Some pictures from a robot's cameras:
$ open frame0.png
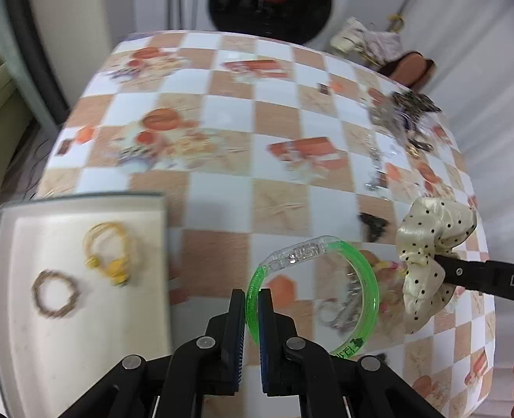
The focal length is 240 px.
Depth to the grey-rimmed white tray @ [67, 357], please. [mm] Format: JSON {"answer_mm": 139}
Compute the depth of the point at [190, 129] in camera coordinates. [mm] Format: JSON {"answer_mm": 268}
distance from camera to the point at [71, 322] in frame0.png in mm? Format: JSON {"answer_mm": 155}
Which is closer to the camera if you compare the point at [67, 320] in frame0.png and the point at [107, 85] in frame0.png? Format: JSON {"answer": "point at [67, 320] in frame0.png"}
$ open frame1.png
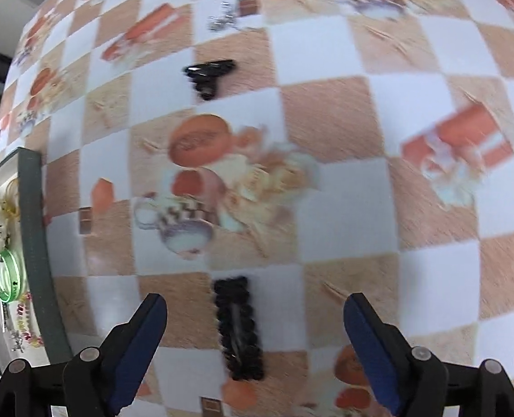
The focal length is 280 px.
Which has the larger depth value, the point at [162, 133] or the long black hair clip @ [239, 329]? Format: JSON {"answer": "point at [162, 133]"}
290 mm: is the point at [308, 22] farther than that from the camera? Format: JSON {"answer": false}
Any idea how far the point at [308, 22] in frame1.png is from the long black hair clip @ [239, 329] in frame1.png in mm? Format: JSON {"answer_mm": 242}
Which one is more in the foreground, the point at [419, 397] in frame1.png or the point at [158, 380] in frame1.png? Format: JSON {"answer": "point at [419, 397] in frame1.png"}
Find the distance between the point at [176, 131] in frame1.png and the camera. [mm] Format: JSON {"answer_mm": 208}
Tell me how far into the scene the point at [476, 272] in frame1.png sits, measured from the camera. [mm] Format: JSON {"answer_mm": 149}
